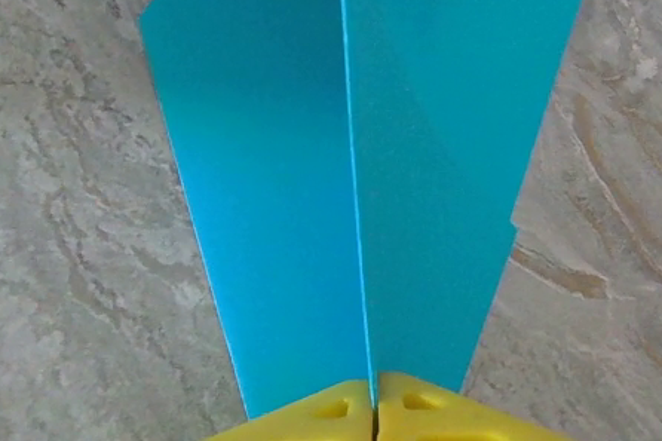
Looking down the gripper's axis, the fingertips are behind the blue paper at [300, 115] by 5.0 cm.
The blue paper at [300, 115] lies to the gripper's left.
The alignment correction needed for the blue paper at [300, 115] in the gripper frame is 1.6 cm to the left and 3.3 cm up.
